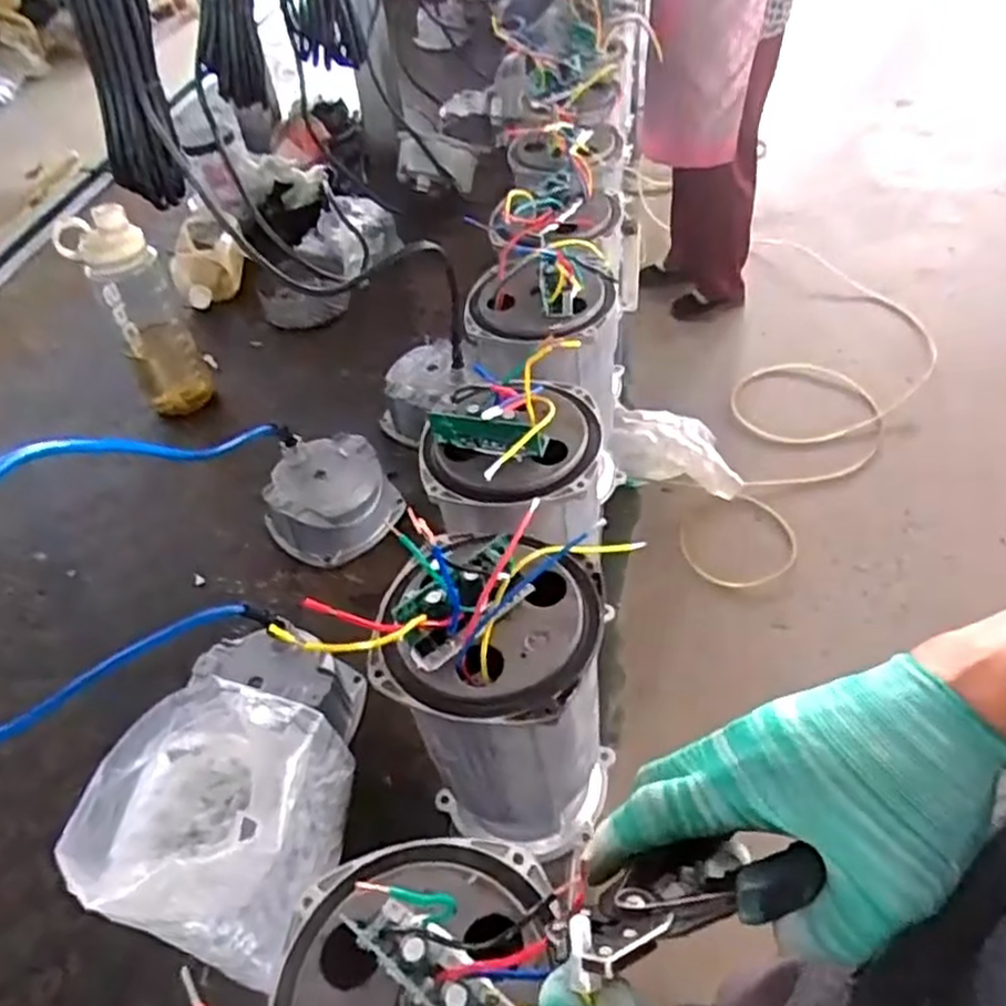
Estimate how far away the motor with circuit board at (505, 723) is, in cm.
52.6
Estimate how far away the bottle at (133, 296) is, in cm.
95.0
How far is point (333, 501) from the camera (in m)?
0.778
